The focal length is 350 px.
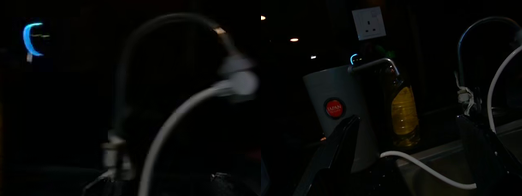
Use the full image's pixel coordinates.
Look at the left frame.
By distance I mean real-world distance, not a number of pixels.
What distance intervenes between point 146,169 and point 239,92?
15.6 centimetres

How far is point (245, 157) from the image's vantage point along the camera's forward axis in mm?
520

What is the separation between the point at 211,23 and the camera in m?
0.45

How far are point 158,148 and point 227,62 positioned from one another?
0.457 ft

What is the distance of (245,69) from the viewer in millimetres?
424

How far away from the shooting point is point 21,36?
531 mm

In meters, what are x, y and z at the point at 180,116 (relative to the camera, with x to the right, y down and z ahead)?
(0.062, 0.024, 0.429)

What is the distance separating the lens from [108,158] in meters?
0.49

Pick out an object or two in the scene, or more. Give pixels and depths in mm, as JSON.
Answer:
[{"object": "faucet", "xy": [182, 18], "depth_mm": 462}]

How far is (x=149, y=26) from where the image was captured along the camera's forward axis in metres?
0.47

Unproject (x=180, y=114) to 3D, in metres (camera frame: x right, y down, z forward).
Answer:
(0.062, 0.021, 0.427)

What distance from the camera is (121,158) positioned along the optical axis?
1.535 feet

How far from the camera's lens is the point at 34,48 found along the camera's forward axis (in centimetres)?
53.4
